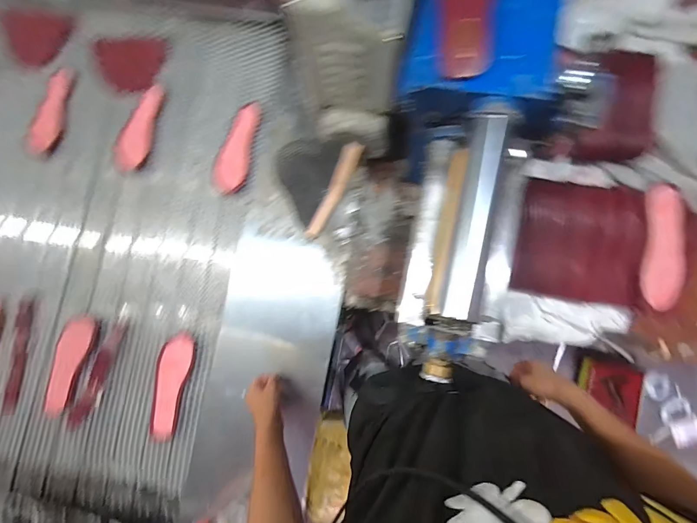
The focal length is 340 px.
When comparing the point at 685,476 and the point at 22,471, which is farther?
the point at 22,471

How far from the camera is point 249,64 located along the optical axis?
828 millimetres

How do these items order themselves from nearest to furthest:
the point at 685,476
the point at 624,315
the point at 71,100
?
the point at 685,476 < the point at 624,315 < the point at 71,100

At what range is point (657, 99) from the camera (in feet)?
2.163

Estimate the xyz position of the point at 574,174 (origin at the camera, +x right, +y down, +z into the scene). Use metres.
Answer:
(0.489, -0.189, 0.728)

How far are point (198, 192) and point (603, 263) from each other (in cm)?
89.0

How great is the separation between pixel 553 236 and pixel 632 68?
375 millimetres

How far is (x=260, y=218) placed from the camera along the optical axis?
0.762 m

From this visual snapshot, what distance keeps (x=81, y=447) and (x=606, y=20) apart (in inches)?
60.99

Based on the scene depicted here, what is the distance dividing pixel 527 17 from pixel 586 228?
40.0cm

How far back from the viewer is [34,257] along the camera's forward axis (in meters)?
0.786

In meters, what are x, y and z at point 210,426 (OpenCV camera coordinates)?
(-0.307, 0.364, 0.743)

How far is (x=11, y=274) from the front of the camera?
2.596 feet

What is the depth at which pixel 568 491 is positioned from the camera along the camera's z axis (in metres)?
0.230

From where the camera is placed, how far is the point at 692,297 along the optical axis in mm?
672

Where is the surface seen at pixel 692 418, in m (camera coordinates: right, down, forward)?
(1.074, 0.490, 1.049)

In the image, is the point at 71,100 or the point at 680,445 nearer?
the point at 71,100

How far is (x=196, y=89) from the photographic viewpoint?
815 millimetres

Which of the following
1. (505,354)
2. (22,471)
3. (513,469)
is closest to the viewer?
(513,469)

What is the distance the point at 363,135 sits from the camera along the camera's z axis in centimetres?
62.8

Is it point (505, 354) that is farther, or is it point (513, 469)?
point (505, 354)

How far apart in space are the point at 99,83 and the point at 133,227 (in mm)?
371

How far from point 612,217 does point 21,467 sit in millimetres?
1344
